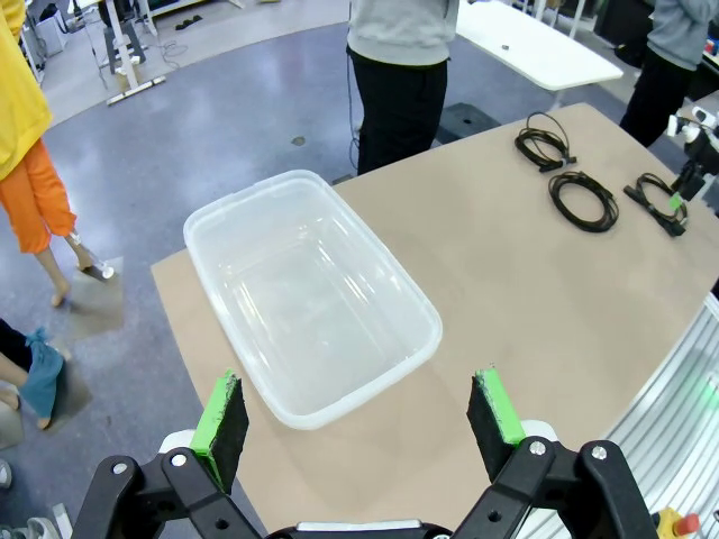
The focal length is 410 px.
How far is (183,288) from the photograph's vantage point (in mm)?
592

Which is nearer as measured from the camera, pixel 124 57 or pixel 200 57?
pixel 124 57

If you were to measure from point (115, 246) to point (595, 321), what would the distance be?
196.9 cm

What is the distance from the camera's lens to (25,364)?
1.211 metres

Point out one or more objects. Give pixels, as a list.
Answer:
- clear container [309, 298]

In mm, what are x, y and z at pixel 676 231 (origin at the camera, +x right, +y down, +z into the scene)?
(693, -100, 687)

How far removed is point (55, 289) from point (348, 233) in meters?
1.799

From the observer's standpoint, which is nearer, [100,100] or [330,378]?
[330,378]

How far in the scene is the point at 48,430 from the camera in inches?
48.41

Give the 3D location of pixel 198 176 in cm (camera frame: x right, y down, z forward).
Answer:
(-84.1, -53.5, 201.1)

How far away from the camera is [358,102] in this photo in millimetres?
2415

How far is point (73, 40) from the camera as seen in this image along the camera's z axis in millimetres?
3440

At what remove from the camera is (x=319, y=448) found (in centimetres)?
46.9

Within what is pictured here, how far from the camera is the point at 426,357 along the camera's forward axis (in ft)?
1.388

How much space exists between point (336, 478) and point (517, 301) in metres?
0.371

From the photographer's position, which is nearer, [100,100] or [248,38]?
[100,100]

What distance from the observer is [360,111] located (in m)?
2.362

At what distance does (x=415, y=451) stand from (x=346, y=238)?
293 mm
